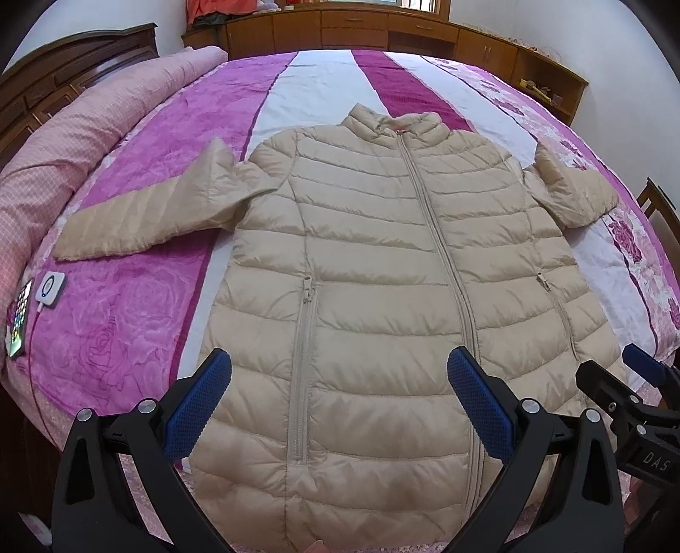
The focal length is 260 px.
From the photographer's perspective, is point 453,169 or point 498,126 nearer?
point 453,169

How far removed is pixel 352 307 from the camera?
0.694 feet

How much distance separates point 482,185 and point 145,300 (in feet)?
1.478

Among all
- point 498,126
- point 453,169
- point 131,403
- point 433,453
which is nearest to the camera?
point 433,453

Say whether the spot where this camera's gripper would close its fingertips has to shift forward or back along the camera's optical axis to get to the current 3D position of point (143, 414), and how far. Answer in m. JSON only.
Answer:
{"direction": "back", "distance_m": 0.075}

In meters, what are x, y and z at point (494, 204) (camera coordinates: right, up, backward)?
(0.207, 0.097, -0.292)

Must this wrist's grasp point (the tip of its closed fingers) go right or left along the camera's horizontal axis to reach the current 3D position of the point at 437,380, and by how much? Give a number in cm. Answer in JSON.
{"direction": "right", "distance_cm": 7.3}

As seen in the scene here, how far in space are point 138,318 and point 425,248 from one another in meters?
0.312

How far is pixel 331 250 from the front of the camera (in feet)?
0.813

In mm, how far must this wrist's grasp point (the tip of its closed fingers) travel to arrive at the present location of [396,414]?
80

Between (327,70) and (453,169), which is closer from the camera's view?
(453,169)

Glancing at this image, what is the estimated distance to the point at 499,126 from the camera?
47.5 centimetres

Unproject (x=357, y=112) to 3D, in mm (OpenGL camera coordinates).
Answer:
(34, 288, -393)

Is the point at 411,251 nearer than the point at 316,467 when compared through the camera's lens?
No

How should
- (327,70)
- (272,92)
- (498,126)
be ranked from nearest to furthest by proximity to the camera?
(498,126) < (272,92) < (327,70)

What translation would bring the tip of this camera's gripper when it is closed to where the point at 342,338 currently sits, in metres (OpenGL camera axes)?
(0.004, -0.011, -0.065)

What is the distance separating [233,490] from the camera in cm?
13.3

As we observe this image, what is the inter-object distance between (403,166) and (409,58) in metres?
1.193

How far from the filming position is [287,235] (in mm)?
260

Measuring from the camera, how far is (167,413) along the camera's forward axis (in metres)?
0.061

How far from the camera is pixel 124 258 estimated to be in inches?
10.69

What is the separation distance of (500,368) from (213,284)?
0.275 metres

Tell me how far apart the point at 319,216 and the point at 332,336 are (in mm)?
134

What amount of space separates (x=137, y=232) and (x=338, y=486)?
37.0 cm

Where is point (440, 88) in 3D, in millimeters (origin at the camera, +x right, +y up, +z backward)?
(324, 598, -620)

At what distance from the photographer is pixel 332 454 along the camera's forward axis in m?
0.155

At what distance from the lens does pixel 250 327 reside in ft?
0.665
